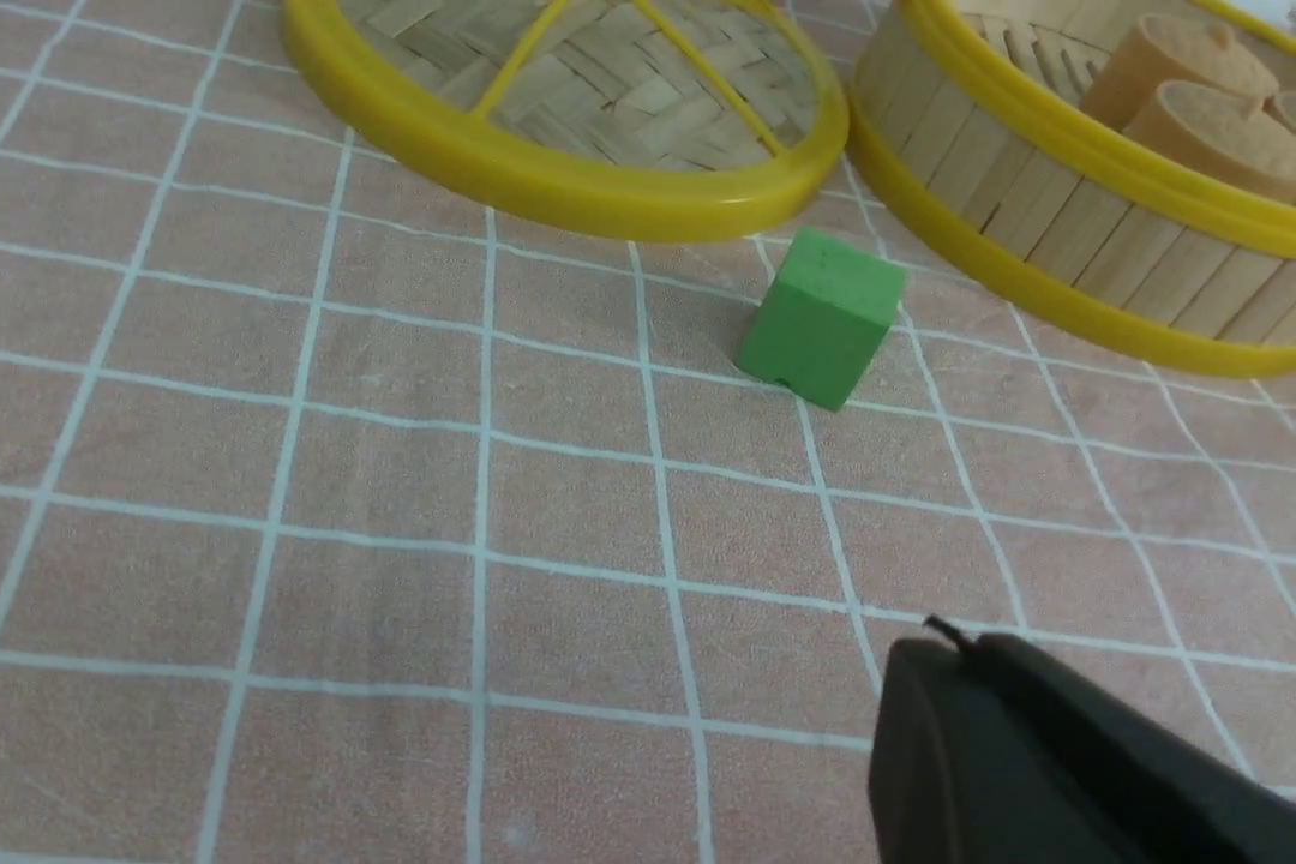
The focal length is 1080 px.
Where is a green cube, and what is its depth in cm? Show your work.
Position in the image: (821, 318)
Edge pixels: (789, 389), (858, 250)
Size in the image = √((858 - 789)² + (389 - 250)²) = 155 px
True size ≈ 4.6 cm
Distance = focal length · true size / size in the image = 1080 · 4.6 / 155 = 32.1 cm
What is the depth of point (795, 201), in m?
0.392
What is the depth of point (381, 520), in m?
0.258
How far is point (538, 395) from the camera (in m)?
0.302
